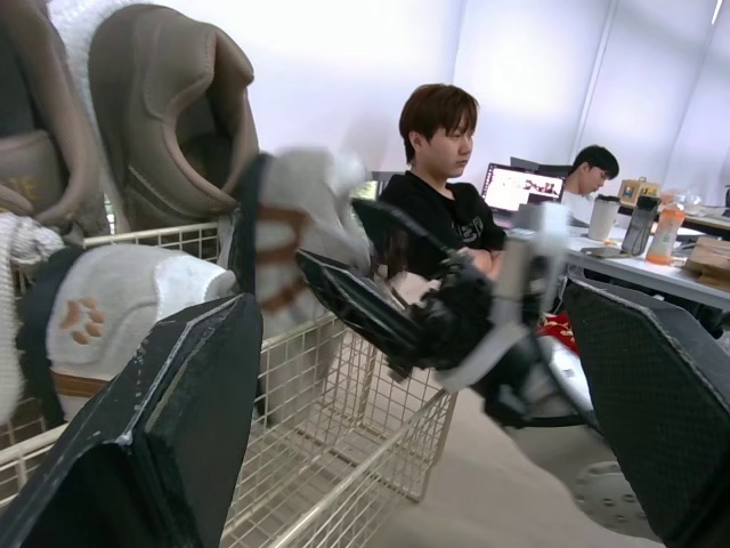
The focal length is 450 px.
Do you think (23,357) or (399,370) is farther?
(399,370)

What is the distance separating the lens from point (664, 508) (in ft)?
0.223

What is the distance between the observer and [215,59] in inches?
9.05

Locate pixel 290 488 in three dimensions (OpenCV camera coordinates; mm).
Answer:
(-56, 155, 317)

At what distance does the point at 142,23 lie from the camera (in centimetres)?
23.0

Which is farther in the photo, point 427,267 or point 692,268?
point 692,268

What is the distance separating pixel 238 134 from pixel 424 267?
13.7cm

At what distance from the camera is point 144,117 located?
0.737ft

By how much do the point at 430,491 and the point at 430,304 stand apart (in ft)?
0.579

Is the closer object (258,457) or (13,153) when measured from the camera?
(13,153)

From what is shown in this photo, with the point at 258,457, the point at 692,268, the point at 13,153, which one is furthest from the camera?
the point at 692,268

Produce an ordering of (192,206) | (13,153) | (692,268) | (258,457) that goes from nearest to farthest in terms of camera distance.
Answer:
(13,153) → (192,206) → (258,457) → (692,268)

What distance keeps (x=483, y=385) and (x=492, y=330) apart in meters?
0.045

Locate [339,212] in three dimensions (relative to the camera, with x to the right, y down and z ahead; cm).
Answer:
(-1.6, -3.0, 24.1)

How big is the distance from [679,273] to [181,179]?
134.6 cm

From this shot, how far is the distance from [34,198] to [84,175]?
0.069 ft

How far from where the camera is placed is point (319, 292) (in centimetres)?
23.9

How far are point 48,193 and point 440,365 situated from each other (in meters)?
0.195

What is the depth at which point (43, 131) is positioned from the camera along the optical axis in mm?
188

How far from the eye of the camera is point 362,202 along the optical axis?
258 millimetres

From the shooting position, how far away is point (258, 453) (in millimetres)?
341

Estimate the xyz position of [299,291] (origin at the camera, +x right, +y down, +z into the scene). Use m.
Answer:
(-0.039, 0.013, 0.250)

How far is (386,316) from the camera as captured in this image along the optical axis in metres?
0.225
